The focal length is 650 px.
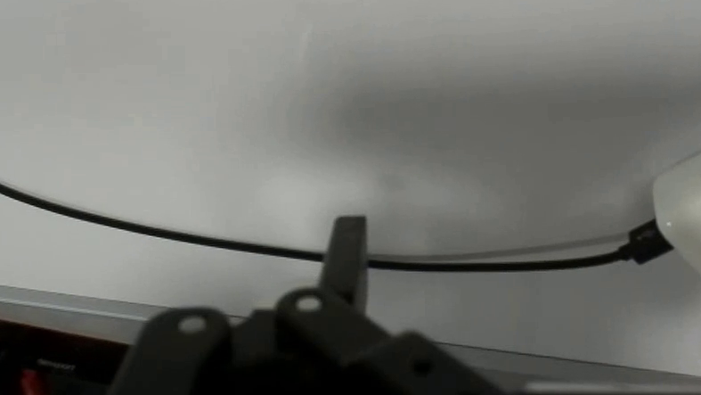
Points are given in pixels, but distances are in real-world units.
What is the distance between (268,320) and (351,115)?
5.36 inches

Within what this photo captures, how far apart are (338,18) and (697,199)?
0.133 m

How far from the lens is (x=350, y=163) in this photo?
0.262 meters

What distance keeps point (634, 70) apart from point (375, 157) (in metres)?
0.102

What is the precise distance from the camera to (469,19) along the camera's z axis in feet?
0.679

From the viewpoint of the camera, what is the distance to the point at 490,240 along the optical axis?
0.270m

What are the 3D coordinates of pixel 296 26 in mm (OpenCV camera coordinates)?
(-18, -59, 227)

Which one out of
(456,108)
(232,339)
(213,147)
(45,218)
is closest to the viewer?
(232,339)

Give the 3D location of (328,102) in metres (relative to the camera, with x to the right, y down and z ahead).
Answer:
(-0.008, -0.036, 0.245)

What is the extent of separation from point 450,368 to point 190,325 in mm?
44

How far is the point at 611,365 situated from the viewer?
30.4cm

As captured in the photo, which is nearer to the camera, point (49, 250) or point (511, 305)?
point (511, 305)

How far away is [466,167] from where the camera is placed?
248 mm

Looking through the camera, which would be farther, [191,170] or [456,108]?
[191,170]

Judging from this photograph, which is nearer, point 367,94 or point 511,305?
point 367,94

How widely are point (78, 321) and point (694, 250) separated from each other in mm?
324

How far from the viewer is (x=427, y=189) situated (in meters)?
0.261

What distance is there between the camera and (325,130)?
254 mm

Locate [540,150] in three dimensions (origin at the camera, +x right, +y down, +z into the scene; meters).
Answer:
(0.070, -0.017, 0.234)

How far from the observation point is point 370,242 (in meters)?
0.289

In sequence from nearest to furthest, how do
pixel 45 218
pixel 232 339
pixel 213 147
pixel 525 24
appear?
pixel 232 339
pixel 525 24
pixel 213 147
pixel 45 218

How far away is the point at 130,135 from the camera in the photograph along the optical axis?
11.14 inches

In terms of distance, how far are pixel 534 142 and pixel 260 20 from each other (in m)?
0.106
